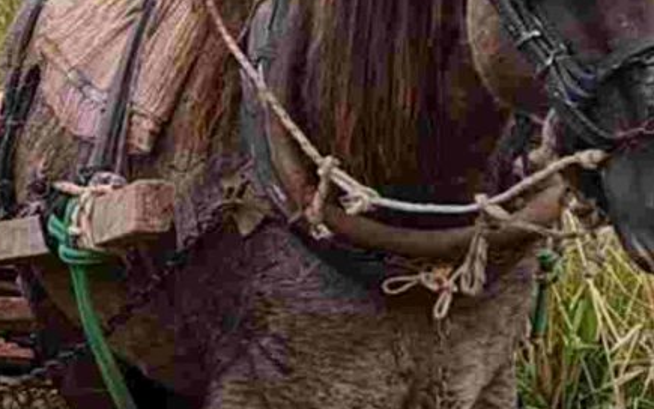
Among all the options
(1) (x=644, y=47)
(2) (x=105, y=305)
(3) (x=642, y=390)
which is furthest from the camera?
(3) (x=642, y=390)

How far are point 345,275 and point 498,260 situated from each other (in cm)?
22

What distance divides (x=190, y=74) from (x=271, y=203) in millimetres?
331

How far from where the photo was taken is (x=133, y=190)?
2.75 metres

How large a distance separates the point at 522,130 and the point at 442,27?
0.17 meters

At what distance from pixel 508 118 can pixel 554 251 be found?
40 centimetres

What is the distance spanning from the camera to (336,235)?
8.40ft

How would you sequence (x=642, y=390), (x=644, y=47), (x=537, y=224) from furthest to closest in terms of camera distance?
(x=642, y=390)
(x=537, y=224)
(x=644, y=47)

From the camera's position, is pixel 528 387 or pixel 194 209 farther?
pixel 528 387

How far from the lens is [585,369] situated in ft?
14.6

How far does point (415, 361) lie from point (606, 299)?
1.92m

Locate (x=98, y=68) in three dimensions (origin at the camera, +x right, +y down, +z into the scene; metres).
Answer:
(-0.40, -0.24, 3.25)

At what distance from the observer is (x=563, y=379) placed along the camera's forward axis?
14.5ft

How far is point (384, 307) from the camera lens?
2.61 meters

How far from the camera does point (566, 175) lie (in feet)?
7.26

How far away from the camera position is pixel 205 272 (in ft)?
9.15

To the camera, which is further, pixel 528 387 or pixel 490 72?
pixel 528 387

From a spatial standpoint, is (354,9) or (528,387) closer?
(354,9)

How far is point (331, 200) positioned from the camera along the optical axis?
2546 millimetres

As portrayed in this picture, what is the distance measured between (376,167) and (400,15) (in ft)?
0.75

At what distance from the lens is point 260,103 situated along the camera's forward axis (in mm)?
2648

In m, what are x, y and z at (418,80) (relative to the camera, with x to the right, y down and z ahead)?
(0.12, -0.17, 2.46)

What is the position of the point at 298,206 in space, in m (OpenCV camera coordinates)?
(-0.04, 0.00, 2.57)
